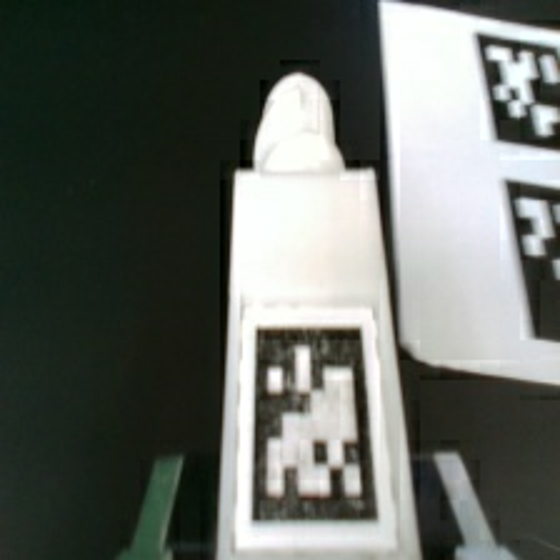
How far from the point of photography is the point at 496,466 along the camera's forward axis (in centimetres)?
13.8

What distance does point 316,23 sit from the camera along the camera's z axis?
216 mm

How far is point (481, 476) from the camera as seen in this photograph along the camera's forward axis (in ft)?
0.447

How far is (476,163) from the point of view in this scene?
18.7 cm

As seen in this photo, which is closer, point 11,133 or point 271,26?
point 11,133

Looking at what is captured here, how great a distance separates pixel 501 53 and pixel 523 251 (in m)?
0.080

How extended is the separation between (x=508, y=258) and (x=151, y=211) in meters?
0.151

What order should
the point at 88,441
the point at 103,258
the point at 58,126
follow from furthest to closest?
the point at 58,126 → the point at 103,258 → the point at 88,441

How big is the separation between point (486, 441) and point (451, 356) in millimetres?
21

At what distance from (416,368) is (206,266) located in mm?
84

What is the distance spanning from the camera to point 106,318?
14.6 centimetres

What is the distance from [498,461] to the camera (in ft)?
0.454

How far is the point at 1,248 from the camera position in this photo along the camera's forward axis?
15.3 cm

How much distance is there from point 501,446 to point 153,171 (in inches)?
5.88

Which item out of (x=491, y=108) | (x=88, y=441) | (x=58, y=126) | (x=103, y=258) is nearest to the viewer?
(x=88, y=441)

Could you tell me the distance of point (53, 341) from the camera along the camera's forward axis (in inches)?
5.59

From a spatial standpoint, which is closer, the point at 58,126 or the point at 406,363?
the point at 406,363

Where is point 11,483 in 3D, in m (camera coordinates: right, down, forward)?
(-0.086, 0.037, 0.125)

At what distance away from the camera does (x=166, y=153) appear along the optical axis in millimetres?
175

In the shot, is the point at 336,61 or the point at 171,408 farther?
the point at 336,61

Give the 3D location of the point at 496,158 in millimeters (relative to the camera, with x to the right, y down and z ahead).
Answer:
(101, -31, 189)

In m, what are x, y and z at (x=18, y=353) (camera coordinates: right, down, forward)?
(-0.093, 0.016, 0.139)

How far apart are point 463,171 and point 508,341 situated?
0.051 m
